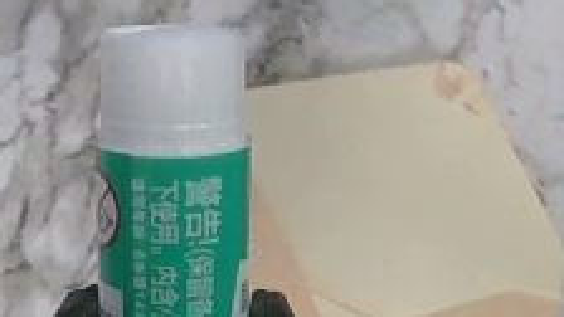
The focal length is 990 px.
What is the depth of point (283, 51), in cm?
38.7
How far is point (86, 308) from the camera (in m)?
0.13
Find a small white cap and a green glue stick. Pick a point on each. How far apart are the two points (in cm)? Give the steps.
Small white cap: at (174, 79), depth ≈ 11.7 cm
Green glue stick: at (174, 139), depth ≈ 11.7 cm
Gap in the image plane ≈ 0.7 cm
Depth gap = 11.7 − 11.7 = 0.0 cm
Distance = √(gap in the image plane² + depth gap²) = √(0.7² + 0.0²) = 0.7 cm
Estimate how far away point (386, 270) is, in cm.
38.1
